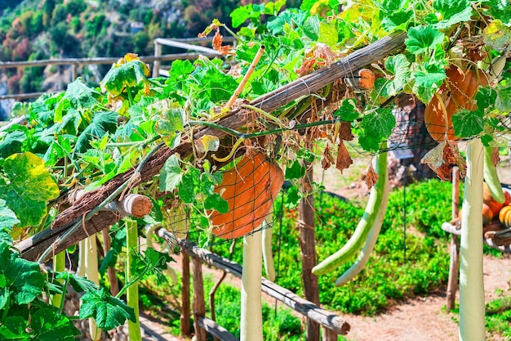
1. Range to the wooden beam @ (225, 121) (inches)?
136.4 inches
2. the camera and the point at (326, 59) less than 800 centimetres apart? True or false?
true
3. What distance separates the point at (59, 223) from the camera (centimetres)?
345.6 centimetres
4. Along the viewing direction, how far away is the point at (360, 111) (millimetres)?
3580 millimetres
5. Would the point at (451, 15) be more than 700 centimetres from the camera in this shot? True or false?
false
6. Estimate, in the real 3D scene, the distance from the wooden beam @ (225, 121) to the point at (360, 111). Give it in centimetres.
50.0 centimetres
